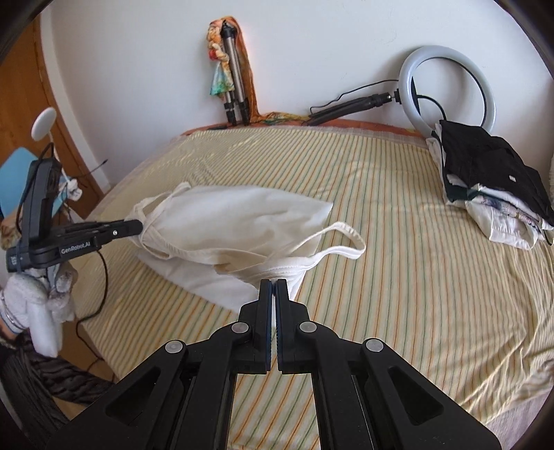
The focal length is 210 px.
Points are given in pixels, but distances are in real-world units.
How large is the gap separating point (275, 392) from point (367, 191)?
0.258 metres

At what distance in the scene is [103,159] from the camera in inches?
44.14

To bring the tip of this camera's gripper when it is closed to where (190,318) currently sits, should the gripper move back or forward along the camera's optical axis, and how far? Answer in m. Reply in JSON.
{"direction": "forward", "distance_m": 0.057}

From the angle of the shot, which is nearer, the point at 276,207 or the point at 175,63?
the point at 276,207

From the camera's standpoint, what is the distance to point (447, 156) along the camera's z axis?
0.702 ft

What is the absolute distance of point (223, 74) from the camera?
438 millimetres

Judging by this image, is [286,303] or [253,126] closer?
[286,303]

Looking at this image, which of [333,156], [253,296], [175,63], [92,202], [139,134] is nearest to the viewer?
[253,296]

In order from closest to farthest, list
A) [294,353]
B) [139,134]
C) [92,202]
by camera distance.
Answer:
1. [294,353]
2. [139,134]
3. [92,202]

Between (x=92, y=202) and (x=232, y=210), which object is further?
(x=92, y=202)

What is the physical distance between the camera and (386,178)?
28.3 cm

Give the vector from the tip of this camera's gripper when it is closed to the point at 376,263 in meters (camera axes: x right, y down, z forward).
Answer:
(0.104, -0.002, 0.066)

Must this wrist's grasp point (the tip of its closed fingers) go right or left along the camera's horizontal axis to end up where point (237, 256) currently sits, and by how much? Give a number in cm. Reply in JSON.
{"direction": "left", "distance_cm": 2.9}

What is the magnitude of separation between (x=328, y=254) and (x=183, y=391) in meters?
0.186

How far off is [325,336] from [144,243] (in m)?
0.220

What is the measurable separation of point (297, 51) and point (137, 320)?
61.6cm

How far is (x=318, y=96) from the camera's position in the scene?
1.526 ft

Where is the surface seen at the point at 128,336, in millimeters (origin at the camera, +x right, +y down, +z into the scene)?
(-165, 123, 179)

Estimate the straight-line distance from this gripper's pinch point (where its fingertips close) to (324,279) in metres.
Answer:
0.084

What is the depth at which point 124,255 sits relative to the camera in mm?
270

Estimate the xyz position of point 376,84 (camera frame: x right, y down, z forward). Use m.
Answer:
(0.248, -0.346, 0.375)

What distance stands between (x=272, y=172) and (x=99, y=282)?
0.335 m

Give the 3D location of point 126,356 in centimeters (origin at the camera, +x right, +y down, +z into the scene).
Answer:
(-16.2, 14.2, 16.2)

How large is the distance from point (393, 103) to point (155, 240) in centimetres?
56.1

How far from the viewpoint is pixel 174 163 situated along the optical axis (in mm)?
460

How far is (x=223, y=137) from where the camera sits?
501 mm

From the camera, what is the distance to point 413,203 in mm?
239
